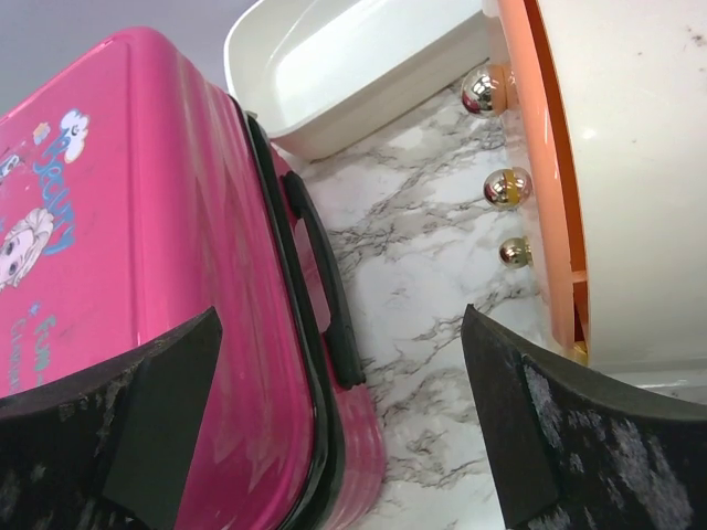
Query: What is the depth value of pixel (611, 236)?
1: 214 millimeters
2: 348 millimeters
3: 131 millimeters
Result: 3
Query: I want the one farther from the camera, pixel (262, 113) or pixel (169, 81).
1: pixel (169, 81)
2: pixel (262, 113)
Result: 2
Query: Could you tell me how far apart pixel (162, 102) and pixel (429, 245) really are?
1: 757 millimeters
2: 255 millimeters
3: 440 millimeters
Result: 2
